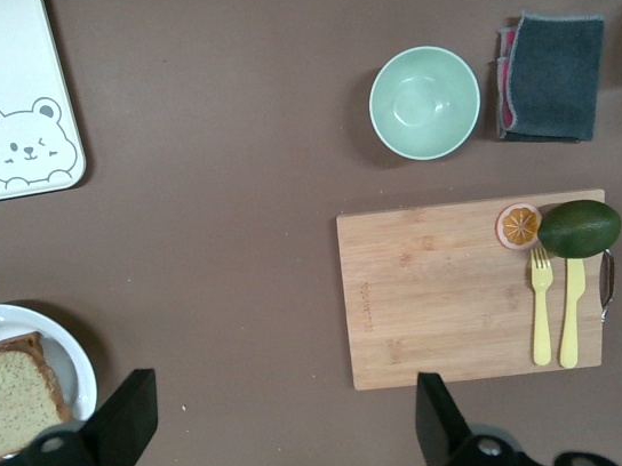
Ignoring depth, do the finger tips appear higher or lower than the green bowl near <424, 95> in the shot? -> lower
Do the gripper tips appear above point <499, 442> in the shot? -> yes
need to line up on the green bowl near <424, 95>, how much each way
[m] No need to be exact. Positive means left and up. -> -0.14, +0.17
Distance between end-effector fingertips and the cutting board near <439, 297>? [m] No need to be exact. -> 0.43
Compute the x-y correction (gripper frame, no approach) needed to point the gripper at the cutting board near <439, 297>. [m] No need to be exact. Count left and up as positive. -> -0.17, -0.08
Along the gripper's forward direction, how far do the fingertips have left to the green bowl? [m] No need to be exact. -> 0.37
